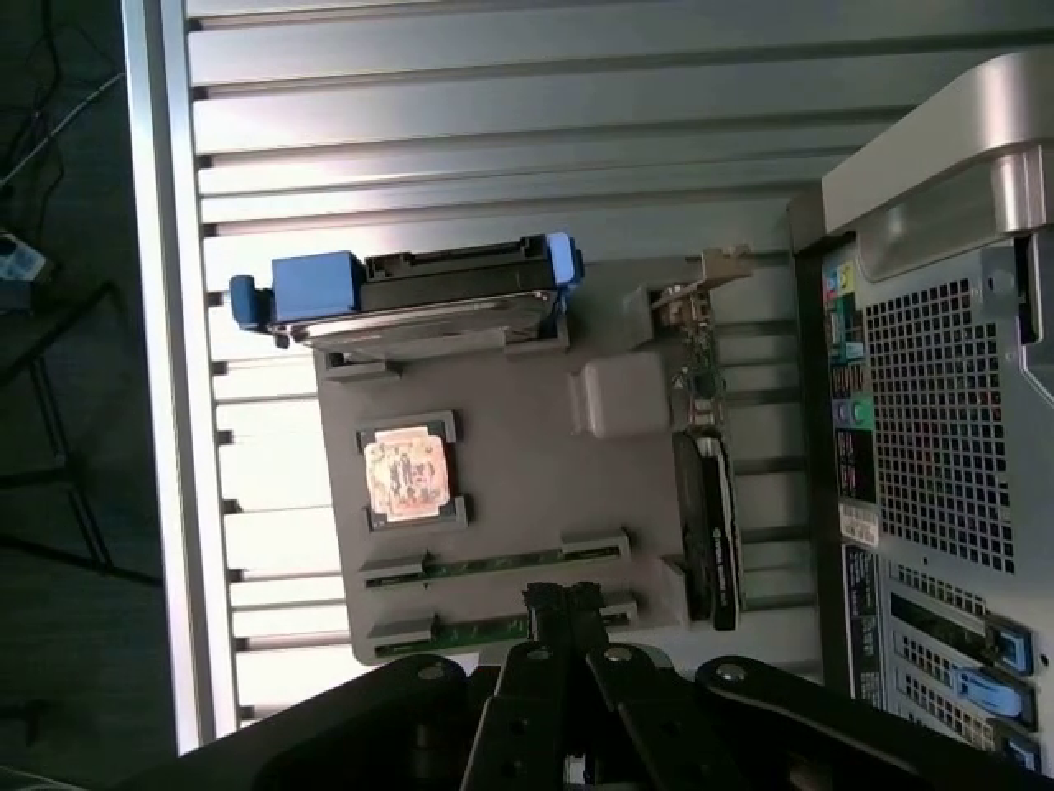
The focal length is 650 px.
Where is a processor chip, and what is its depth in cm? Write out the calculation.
Location: (407, 482)
Endpoints: (402, 429), (411, 518)
Size in the image = sqrt((411 - 402)^2 + (518 - 429)^2) = 89 px
Actual size ≈ 4.8 cm
Distance = focal length * actual size / size in the image = 650 * 4.8 / 89 = 35.1 cm
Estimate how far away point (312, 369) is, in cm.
37.0
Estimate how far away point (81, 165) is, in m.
1.176
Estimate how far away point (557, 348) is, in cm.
33.3
